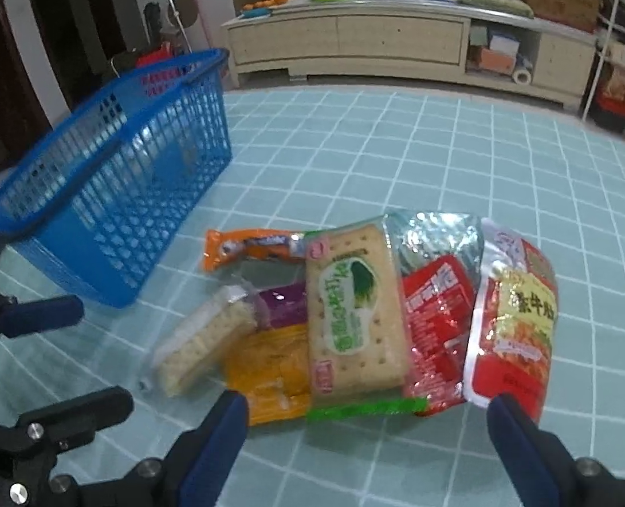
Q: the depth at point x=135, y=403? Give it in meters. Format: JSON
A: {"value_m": 0.211}
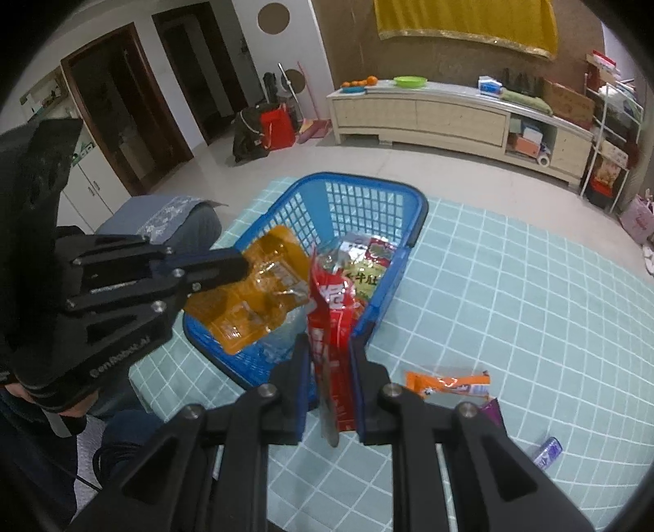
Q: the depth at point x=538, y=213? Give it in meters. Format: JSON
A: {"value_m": 0.884}
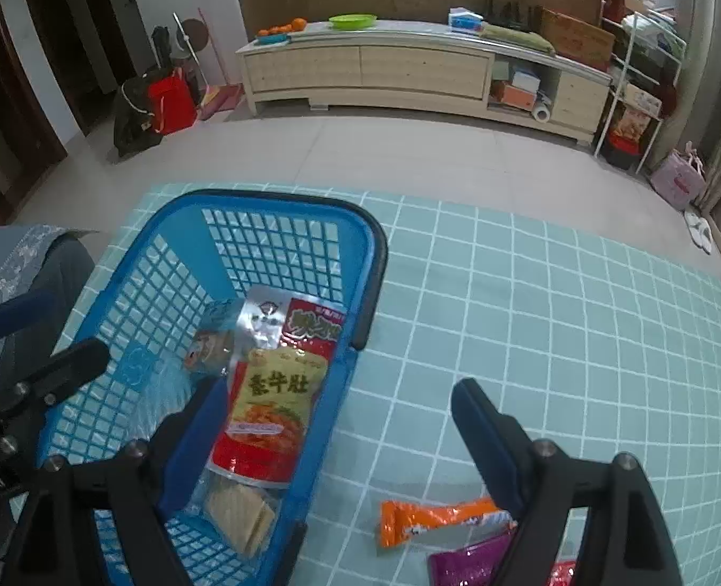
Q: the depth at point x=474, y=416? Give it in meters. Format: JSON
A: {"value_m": 0.092}
